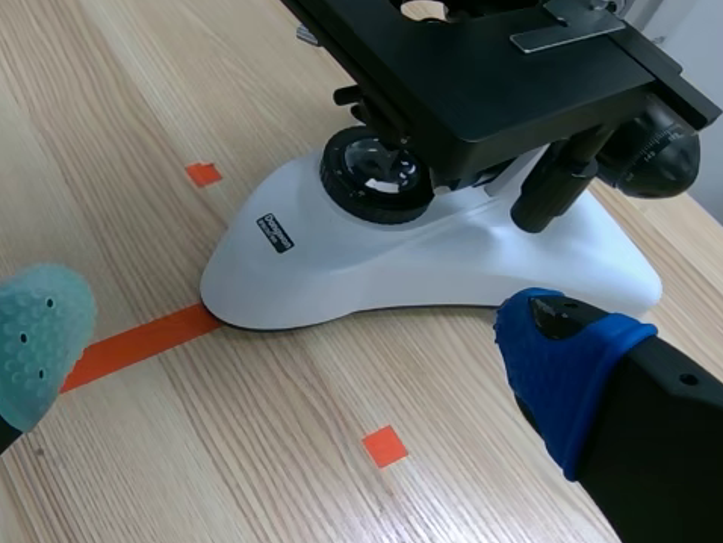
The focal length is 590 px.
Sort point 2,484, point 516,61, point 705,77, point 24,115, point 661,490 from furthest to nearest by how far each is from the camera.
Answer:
1. point 705,77
2. point 24,115
3. point 2,484
4. point 516,61
5. point 661,490

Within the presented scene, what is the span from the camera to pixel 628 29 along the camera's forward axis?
26.0 centimetres

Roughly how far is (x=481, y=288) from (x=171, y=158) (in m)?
0.220

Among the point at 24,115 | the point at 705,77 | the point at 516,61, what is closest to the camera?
the point at 516,61

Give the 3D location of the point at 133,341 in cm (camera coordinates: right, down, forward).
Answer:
(-12.3, 3.7, 31.3)

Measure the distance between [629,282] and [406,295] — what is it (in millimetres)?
152

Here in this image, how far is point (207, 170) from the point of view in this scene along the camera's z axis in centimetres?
39.8

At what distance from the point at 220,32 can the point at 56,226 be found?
0.231 m

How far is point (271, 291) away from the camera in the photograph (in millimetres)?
307

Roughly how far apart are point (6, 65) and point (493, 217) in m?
0.346

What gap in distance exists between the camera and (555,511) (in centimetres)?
32.3

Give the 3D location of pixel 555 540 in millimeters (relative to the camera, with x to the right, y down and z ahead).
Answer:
(104, 145, 313)

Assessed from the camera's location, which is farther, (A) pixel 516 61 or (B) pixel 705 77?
(B) pixel 705 77

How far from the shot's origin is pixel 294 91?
1.533ft

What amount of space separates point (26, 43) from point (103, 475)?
0.325m

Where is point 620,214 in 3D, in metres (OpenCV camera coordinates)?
(0.210, -0.046, 0.488)

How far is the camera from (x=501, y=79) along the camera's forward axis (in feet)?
0.703

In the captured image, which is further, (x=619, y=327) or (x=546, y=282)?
(x=546, y=282)

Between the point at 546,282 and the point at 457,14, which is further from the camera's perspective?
the point at 546,282

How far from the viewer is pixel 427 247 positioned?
1.064 feet

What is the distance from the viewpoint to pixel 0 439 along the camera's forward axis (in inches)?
3.71

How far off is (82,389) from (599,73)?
0.906ft

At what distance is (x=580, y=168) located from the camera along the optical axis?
28.8 cm
